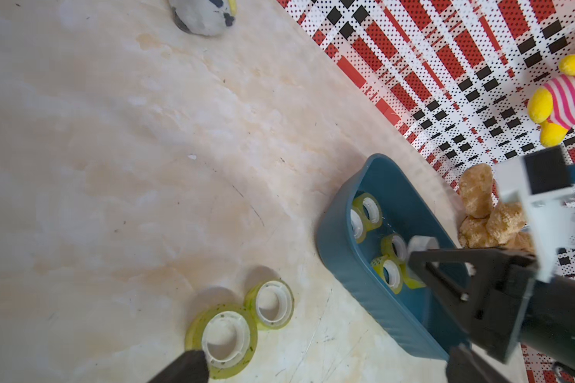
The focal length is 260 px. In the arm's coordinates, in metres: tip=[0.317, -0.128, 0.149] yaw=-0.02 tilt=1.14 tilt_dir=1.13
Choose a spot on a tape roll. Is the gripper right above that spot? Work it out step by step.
Tape roll: pixel (222, 331)
Going straight down, the gripper lands at: (204, 365)
Offset right in the image ≈ 0.015 m
Offset up in the image ≈ 0.022 m
Image right, in the arm's axes = (cos(yaw), sin(yaw)) = (cos(-0.02), sin(-0.02)) = (1.000, -0.020)
Image up, in the arm's axes = (-sin(yaw), cos(yaw)) = (0.020, 1.000)
Move = offset right × image right + offset up × image up = 0.015 × (1.000, -0.020) + 0.022 × (0.020, 1.000) = (0.015, 0.022) m
Target = tip + move = (0.317, -0.128) + (0.015, 0.022) = (0.332, -0.106) m
Distance to move = √(0.015² + 0.022²) = 0.027 m
Lined up (within 0.02 m)? 0.027 ≥ 0.02, so no
